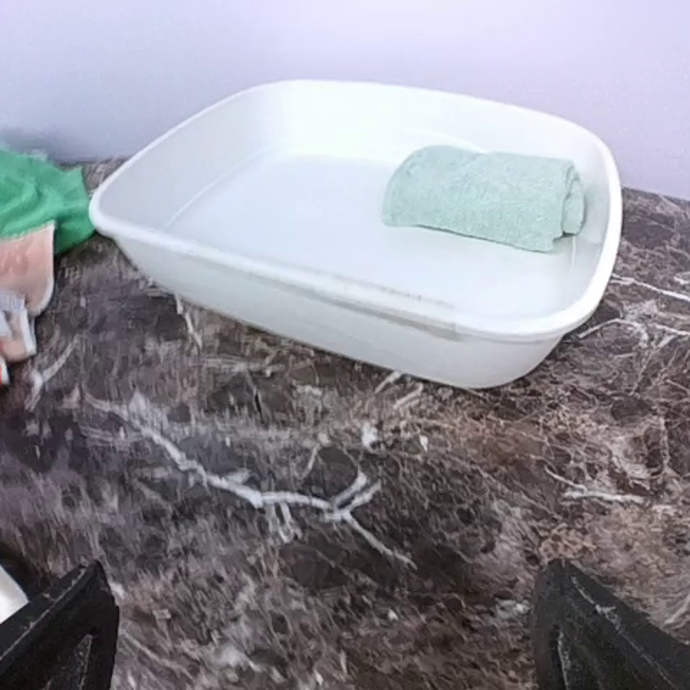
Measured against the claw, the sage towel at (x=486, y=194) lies right.
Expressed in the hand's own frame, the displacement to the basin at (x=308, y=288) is 0 inches to the left, 0 inches up and 7 inches forward.
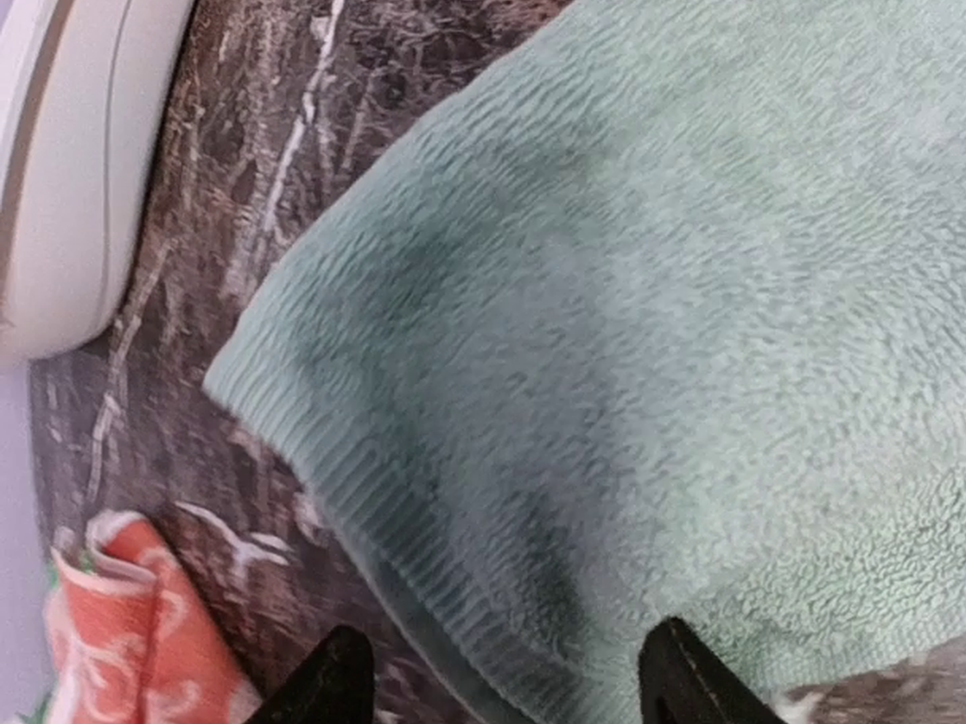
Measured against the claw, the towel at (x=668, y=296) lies right.
